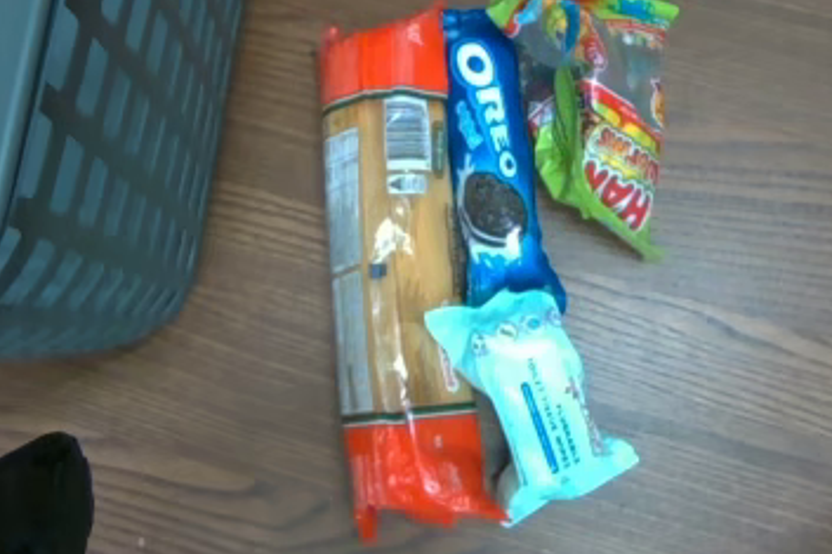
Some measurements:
(1) Which one is the hand closer to, the green candy bag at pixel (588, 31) or the teal wipes pack at pixel (505, 340)?
Solution: The teal wipes pack is nearer.
(2) What's the straight-line gap from fingertip to the blue Oreo pack at pixel (489, 147)?
Solution: Estimated at 0.360 meters.
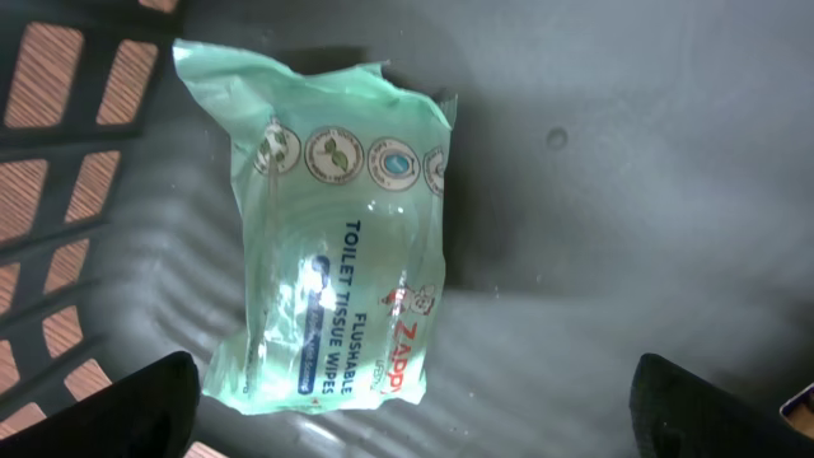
(3) What's the straight-line gap from fingertip to the mint-green packet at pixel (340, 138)?
Solution: Estimated at 0.059 meters.
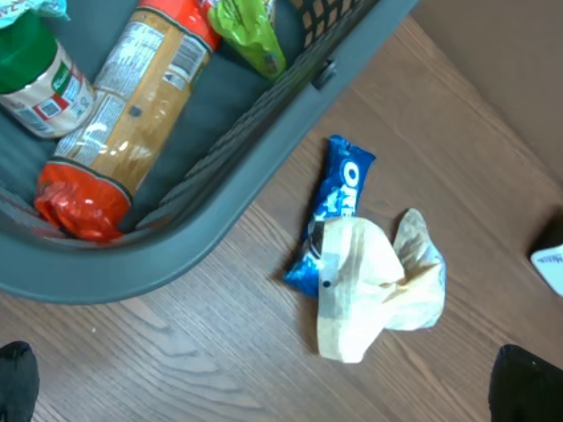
(4) What's the straight-line gap from fingertip to the barcode label at pixel (190, 56)?
Solution: Estimated at 0.392 meters.
